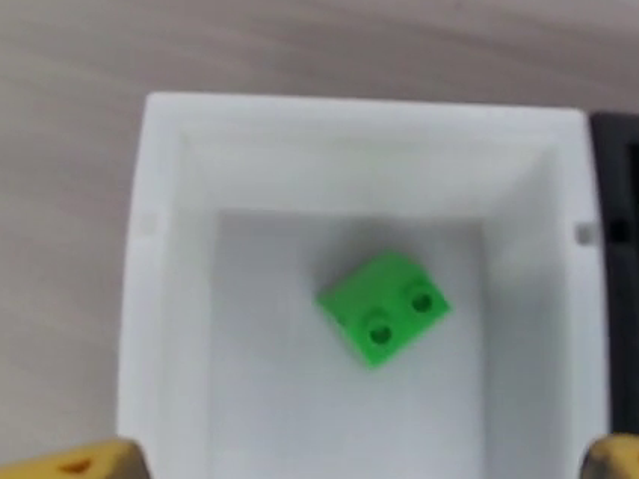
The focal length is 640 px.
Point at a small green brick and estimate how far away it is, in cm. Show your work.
Location: (384, 304)
Endpoints: (344, 334), (425, 272)
Apparent size = sqrt((425 - 344)^2 + (334 - 272)^2) = 102 px
Physical size ≈ 3.2 cm
Depth = focal length * physical size / apparent size = 640 * 3.2 / 102 = 20.1 cm
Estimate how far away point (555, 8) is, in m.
0.27
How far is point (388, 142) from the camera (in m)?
0.17
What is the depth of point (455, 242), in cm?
22.9
